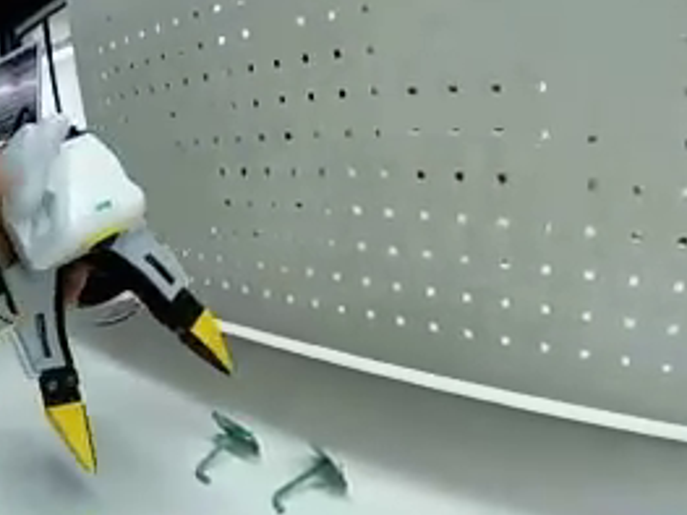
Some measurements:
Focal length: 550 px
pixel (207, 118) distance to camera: 42.2 centimeters
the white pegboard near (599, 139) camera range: 25.7 centimeters
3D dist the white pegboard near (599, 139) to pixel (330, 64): 17.2 centimeters
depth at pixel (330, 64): 33.7 centimeters
